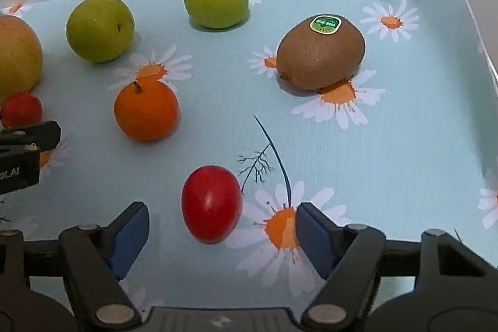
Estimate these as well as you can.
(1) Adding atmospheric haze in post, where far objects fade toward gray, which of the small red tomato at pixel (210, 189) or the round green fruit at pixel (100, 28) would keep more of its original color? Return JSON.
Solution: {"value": "the small red tomato"}
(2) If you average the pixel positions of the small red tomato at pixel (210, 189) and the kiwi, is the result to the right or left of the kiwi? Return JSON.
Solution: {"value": "left"}
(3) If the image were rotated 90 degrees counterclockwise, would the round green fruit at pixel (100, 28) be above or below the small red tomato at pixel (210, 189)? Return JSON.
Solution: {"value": "below"}
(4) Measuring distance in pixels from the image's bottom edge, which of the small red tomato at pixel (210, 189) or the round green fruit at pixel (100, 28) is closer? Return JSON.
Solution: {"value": "the small red tomato"}
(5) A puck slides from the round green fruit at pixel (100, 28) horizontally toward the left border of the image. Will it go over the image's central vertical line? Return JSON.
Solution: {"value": "no"}
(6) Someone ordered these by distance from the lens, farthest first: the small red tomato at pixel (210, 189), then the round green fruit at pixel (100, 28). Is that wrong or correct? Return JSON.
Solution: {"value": "wrong"}
